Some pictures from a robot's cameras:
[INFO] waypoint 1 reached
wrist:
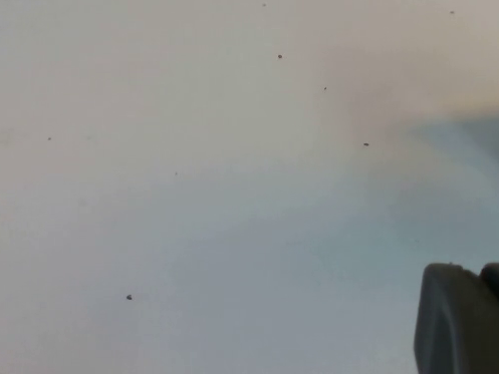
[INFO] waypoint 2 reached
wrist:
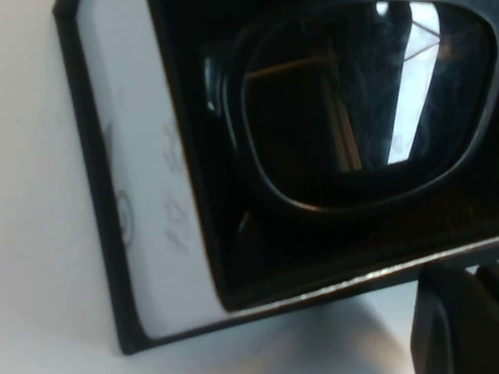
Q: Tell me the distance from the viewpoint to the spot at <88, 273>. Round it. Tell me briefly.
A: About 14 centimetres.
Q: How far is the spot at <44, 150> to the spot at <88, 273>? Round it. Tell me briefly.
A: Roughly 3 centimetres.
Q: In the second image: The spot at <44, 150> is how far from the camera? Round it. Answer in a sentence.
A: It's about 14 centimetres away.
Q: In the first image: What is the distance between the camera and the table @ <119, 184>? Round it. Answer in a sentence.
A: It's about 38 centimetres away.
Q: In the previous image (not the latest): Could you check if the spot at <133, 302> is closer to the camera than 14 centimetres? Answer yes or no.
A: No
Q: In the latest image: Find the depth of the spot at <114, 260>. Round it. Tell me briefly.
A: Looks like 14 centimetres.
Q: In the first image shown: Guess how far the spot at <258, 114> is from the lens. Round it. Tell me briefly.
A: Estimated at 42 centimetres.
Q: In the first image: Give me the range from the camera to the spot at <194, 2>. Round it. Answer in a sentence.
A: It's 54 centimetres away.
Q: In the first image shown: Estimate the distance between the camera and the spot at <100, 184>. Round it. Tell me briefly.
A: 39 centimetres, roughly.
